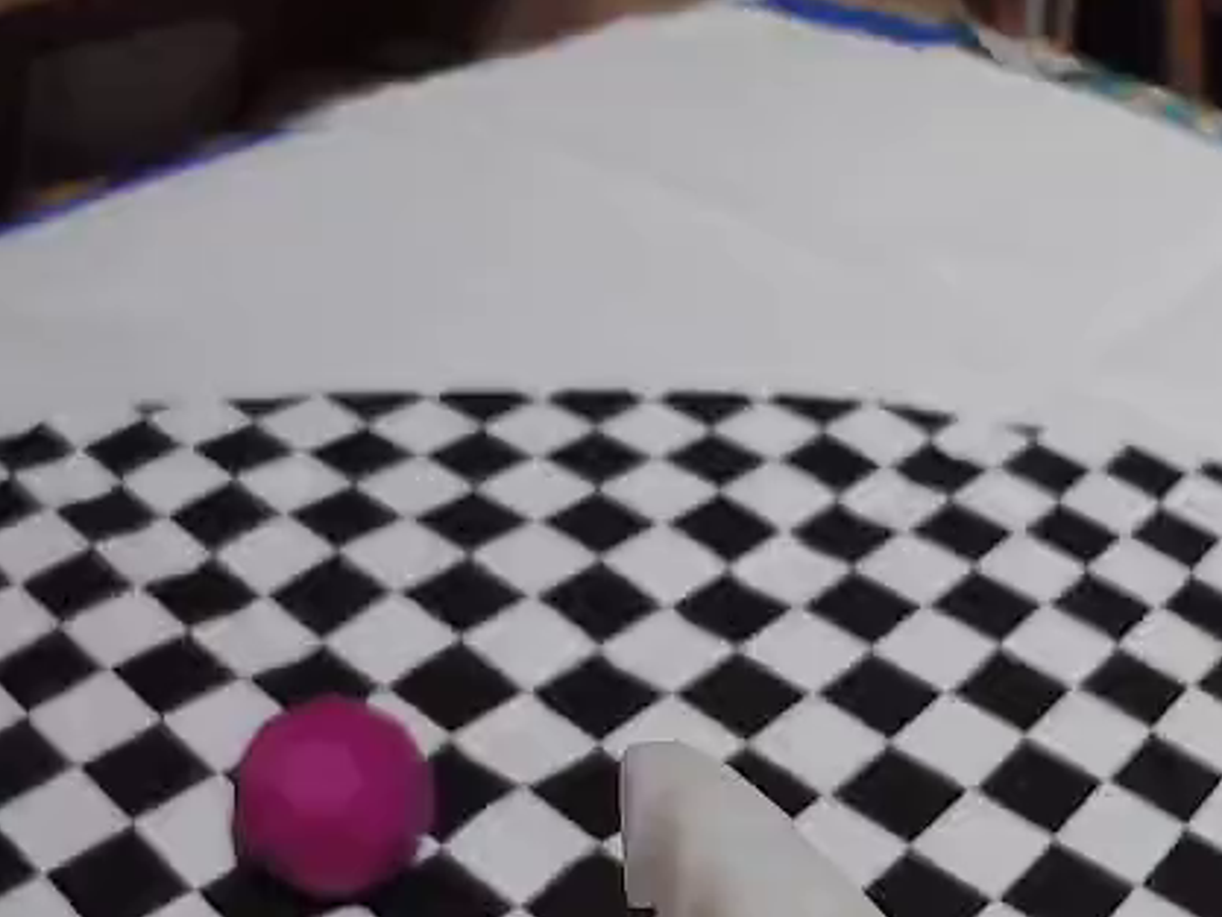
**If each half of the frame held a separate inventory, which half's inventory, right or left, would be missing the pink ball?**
right

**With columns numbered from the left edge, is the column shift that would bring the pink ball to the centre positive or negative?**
positive

